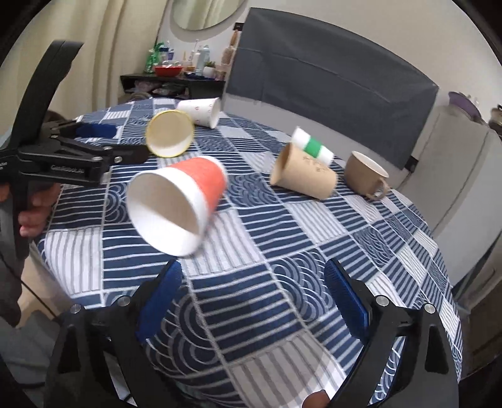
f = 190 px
Which of the tan cup at <297, 172> or the orange-banded paper cup at <162, 221> does not have the other one to its left, from the camera's view?
Answer: The orange-banded paper cup.
As a shutter curtain closes across the frame starting from the right, which is hidden last, the tan cup at <297, 172> or the orange-banded paper cup at <162, 221>?
Answer: The orange-banded paper cup.
With equal real widths, which would appear wider in the image: the tan cup at <297, 172> or the orange-banded paper cup at <162, 221>?
Answer: The orange-banded paper cup.
